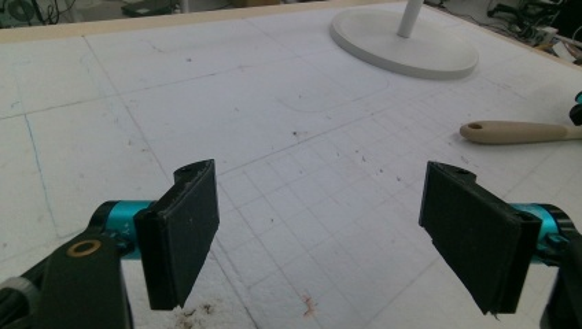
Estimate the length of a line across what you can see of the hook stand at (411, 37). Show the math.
Actual size ≈ 20.9 cm
Endpoints: (332, 19), (477, 52)
Size in the image = √((477 - 332)² + (52 - 19)²) = 149 px
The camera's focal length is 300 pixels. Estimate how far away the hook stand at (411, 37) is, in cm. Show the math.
Distance = focal length · actual size / size in the image = 300 · 20.9 / 149 = 42.1 cm
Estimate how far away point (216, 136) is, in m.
0.236
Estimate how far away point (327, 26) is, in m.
0.440
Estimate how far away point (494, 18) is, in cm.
311.9
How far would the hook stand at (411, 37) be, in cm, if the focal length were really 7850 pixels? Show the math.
Distance = focal length · actual size / size in the image = 7850 · 20.9 / 149 = 1101.1 cm
